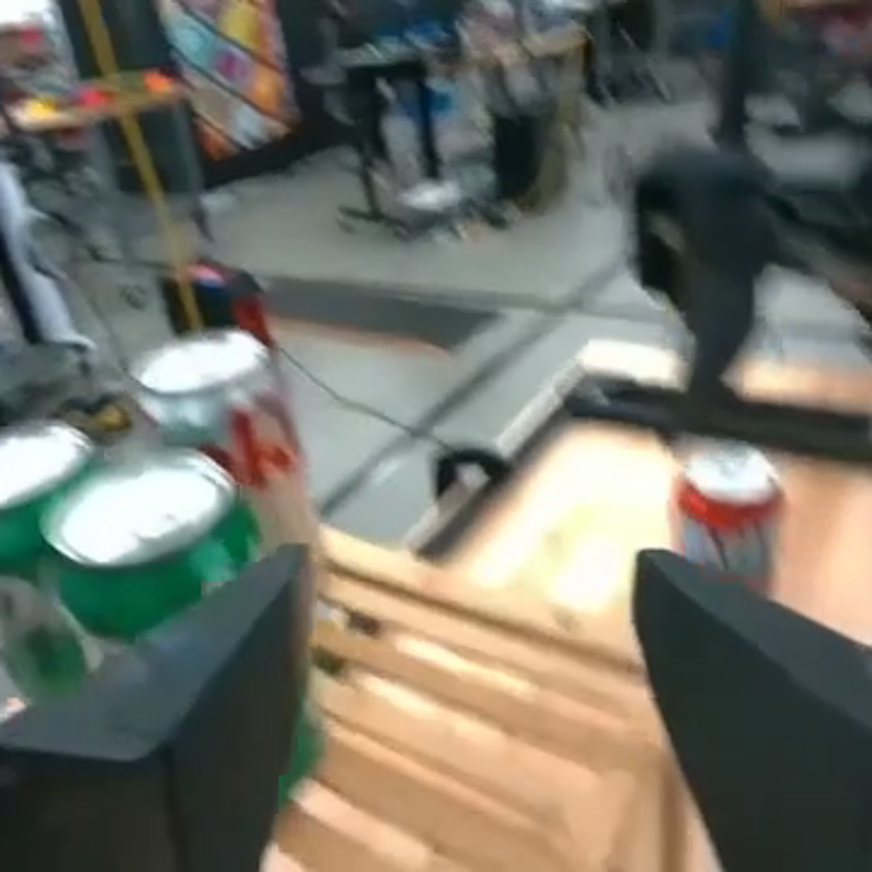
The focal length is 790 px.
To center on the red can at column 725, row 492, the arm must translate right.
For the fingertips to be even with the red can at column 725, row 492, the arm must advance 34.5 centimeters.
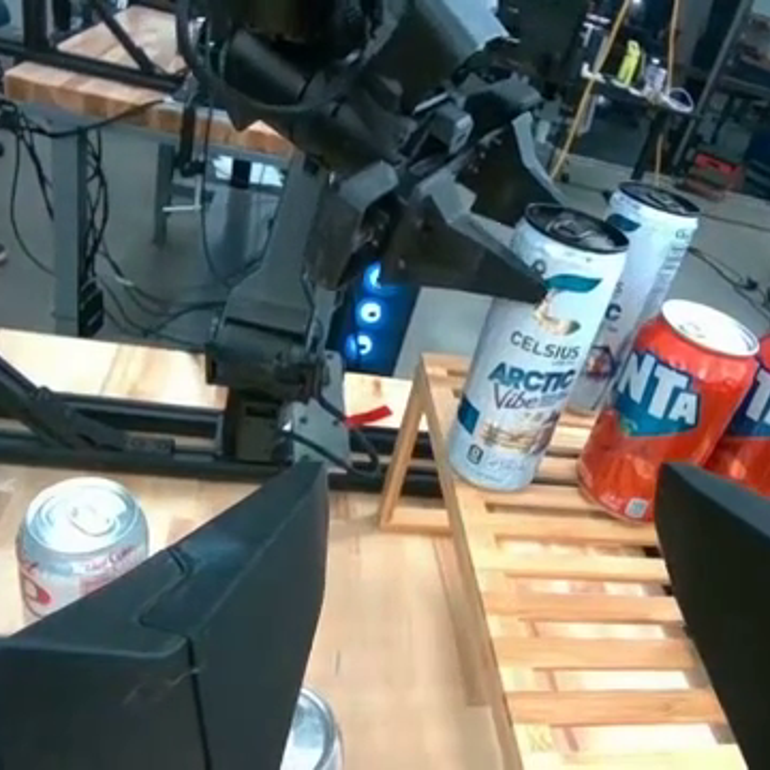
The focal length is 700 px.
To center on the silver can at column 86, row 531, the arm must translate left.
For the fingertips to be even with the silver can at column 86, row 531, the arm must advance 21.6 centimeters.
